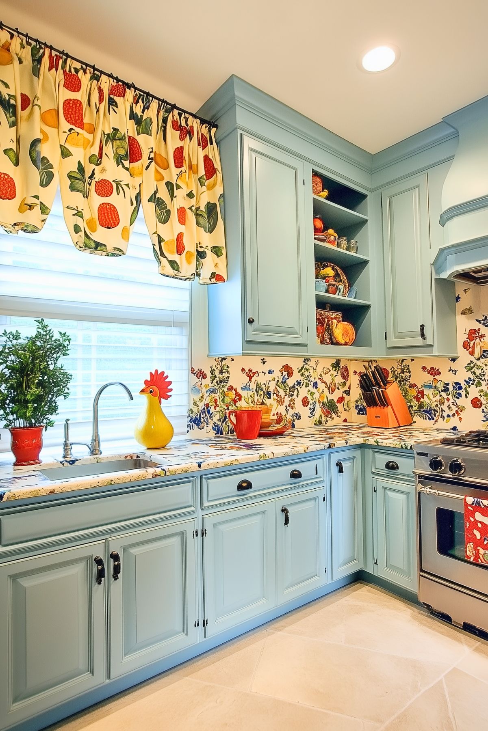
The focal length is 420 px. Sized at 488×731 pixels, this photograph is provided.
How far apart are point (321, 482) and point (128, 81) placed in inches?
91.1

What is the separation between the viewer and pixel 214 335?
243 centimetres

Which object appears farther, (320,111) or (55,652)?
(320,111)

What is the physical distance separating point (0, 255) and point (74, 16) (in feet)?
3.39

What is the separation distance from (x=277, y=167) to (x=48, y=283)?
4.61 feet

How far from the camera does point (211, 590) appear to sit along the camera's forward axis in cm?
184

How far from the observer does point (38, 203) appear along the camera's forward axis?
5.70 feet

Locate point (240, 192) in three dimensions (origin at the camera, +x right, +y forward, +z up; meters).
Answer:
(-0.02, 2.27, 0.93)

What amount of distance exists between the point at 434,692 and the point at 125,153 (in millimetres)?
2670

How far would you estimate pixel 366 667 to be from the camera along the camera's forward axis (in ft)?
5.89

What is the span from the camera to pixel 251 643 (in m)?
1.96

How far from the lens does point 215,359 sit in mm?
2531

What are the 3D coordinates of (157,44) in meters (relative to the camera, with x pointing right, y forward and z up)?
(-0.39, 1.90, 1.44)

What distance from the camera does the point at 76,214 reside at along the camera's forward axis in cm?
186

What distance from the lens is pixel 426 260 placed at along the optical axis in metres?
2.66

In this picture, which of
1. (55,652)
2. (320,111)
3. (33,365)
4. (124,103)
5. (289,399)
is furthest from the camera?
(289,399)

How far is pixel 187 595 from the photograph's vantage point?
1.76m

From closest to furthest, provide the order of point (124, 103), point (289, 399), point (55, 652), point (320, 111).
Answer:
point (55, 652)
point (124, 103)
point (320, 111)
point (289, 399)

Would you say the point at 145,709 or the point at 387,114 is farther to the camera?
the point at 387,114

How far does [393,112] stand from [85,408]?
93.5 inches

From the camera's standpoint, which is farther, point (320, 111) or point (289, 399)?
point (289, 399)

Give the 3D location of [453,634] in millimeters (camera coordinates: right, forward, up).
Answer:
(1000, 2020, -1284)

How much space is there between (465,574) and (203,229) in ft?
7.08
